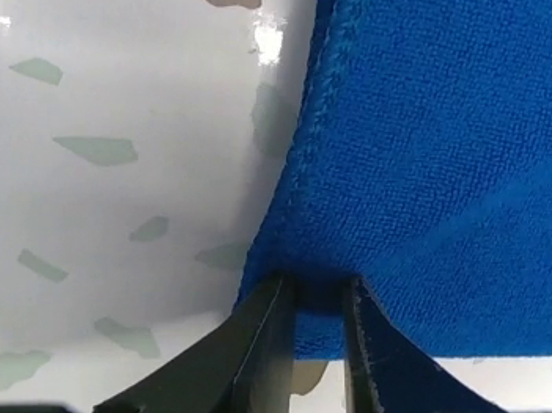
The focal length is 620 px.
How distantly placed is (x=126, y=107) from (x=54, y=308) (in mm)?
51

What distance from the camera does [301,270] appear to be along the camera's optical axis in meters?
0.15

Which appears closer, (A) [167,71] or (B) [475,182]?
(A) [167,71]

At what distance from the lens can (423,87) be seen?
0.13m

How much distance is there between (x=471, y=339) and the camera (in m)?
0.17

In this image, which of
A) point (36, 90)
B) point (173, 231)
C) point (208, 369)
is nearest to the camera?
point (208, 369)

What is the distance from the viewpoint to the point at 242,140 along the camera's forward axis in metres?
0.13

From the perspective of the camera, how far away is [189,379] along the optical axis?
0.09 metres

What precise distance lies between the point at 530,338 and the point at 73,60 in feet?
0.48

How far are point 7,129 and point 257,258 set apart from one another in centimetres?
5.8

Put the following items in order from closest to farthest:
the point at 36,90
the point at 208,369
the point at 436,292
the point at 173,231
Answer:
1. the point at 208,369
2. the point at 36,90
3. the point at 173,231
4. the point at 436,292

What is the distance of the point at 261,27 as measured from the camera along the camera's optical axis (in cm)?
12.0

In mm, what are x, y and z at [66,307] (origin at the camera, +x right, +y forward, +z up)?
(-46, 143, -22)

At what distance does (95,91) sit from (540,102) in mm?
97

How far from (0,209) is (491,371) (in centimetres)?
14.8

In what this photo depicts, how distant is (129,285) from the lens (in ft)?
0.47

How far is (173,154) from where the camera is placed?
13.0cm

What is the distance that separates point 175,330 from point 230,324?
4.8 centimetres

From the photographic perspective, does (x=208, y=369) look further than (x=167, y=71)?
No

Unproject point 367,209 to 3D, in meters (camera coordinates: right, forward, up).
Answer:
(0.021, 0.141, -0.001)

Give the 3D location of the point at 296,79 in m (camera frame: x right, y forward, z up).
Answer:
(0.004, 0.127, 0.026)

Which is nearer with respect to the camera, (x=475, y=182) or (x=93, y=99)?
(x=93, y=99)

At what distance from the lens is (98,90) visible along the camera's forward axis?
0.393 ft
